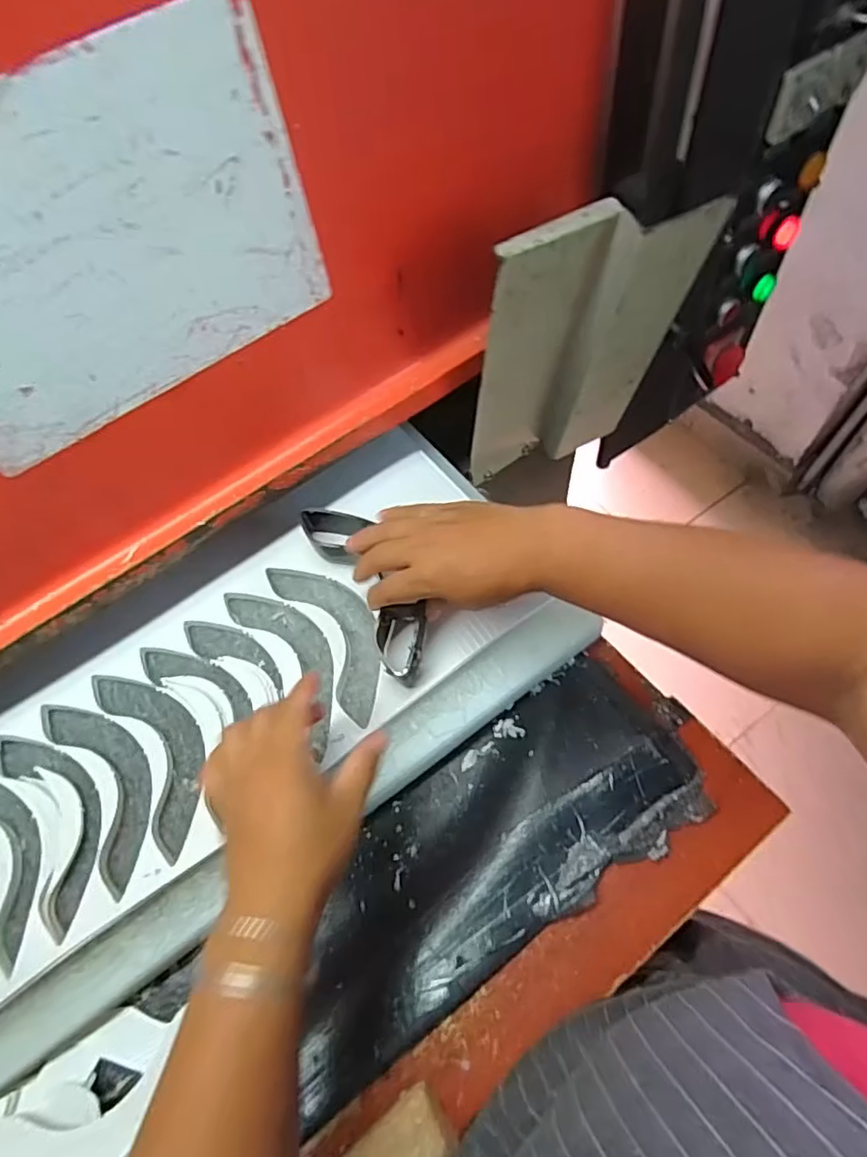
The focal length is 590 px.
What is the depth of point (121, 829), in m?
0.458
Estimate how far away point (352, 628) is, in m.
0.506
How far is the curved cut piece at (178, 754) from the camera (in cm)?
47.8
